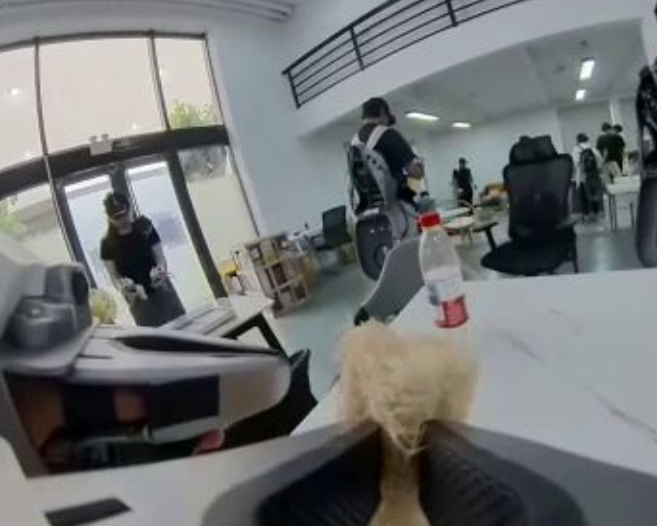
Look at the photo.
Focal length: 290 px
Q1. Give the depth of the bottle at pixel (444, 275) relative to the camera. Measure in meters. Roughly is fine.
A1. 0.4

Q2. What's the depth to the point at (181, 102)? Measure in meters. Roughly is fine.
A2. 3.9

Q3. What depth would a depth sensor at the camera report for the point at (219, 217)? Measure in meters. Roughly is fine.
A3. 4.3

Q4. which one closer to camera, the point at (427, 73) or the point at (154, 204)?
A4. point at (427, 73)

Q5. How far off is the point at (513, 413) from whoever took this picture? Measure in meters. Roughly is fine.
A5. 0.3

